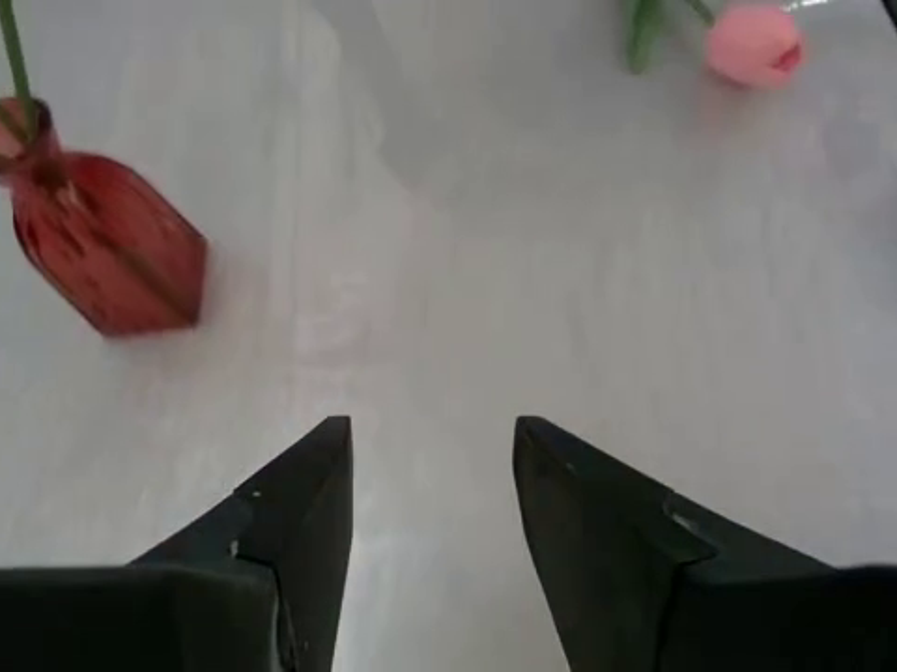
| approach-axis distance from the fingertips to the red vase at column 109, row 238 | 14.9cm |
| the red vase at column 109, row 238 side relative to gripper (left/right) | left |
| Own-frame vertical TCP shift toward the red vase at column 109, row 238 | up |
